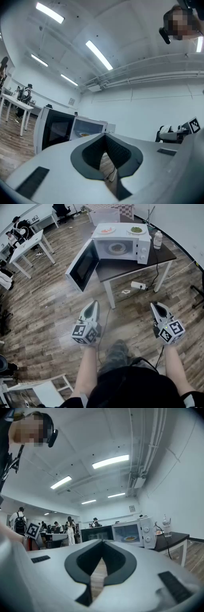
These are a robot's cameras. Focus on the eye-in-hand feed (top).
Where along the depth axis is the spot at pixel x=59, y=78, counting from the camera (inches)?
148.5
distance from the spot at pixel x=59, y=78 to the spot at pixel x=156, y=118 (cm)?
583.8
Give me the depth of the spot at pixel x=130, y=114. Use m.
2.140
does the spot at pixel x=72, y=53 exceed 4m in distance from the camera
No
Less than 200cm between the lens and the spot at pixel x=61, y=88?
No
